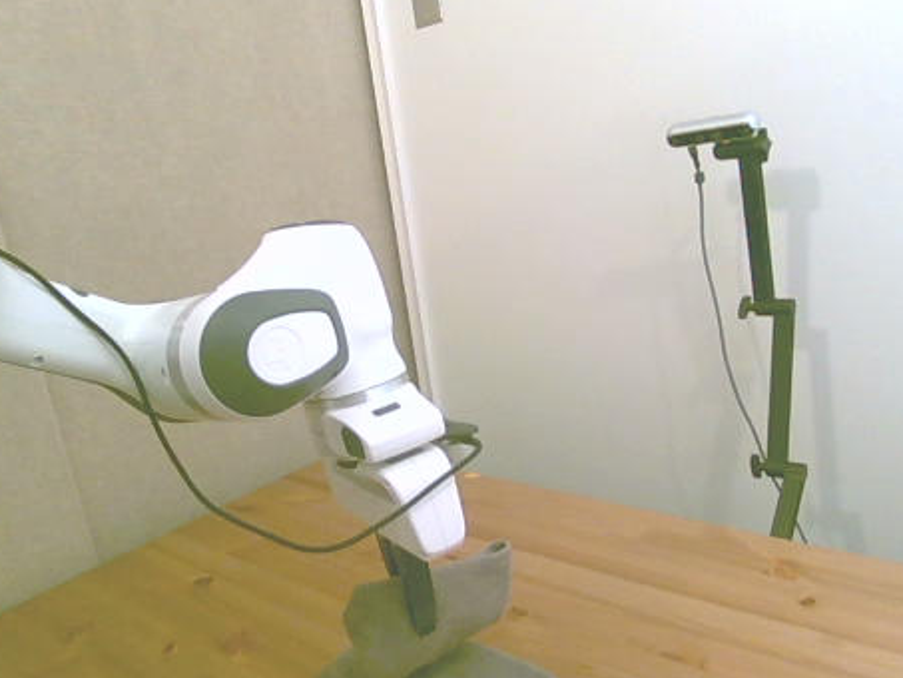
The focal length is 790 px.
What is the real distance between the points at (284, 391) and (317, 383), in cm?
3.0
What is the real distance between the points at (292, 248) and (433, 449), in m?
0.18
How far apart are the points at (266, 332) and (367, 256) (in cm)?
11.6
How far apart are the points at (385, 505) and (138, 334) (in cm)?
22.4
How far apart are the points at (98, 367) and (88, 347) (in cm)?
1.7
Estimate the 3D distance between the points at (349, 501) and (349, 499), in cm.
0.3
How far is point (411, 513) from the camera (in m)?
0.56
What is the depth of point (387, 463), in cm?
56.4
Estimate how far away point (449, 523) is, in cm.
56.7
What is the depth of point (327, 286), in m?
0.57
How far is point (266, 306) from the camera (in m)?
0.52
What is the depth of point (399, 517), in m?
0.59
